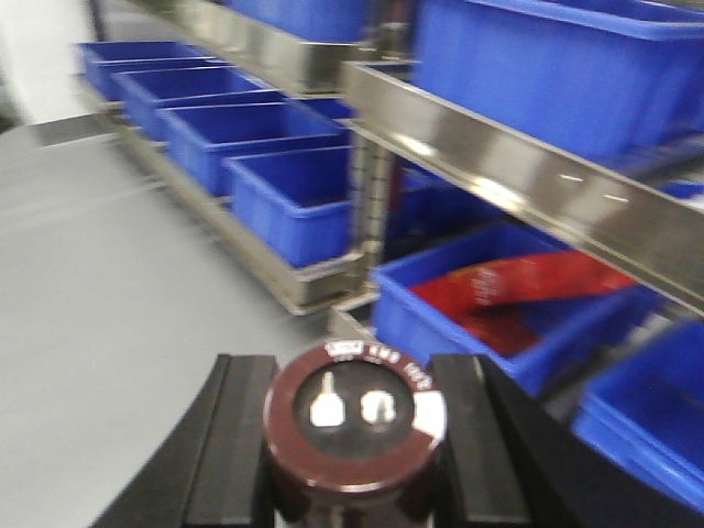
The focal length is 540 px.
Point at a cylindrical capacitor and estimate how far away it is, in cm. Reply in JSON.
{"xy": [355, 411], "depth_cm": 10.2}
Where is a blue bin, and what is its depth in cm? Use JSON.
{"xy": [656, 448], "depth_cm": 76.8}
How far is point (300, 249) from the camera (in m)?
1.287
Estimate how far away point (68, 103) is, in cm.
272.0
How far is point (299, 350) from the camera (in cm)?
152.8
